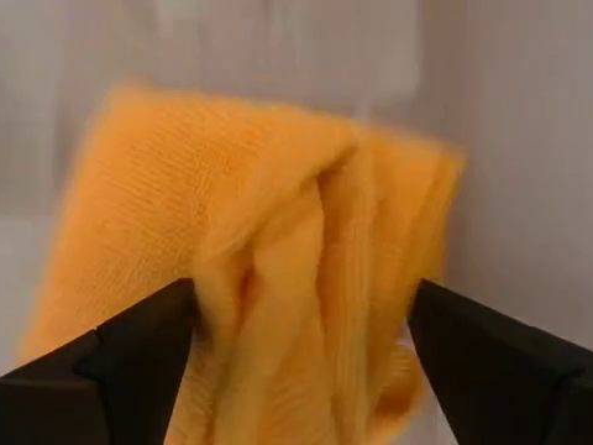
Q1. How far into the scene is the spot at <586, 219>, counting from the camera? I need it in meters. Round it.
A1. 0.11 m

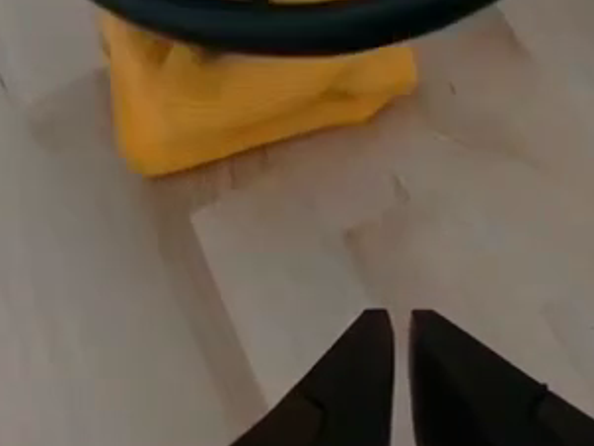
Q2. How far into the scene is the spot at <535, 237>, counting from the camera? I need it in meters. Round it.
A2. 0.22 m

